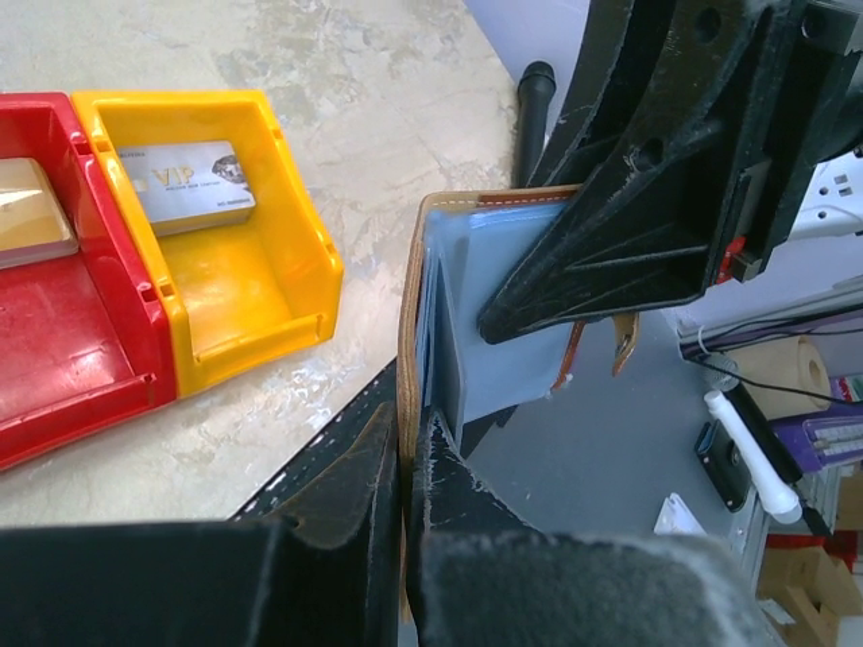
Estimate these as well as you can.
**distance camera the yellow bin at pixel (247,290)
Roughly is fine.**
I'd say 16 in.

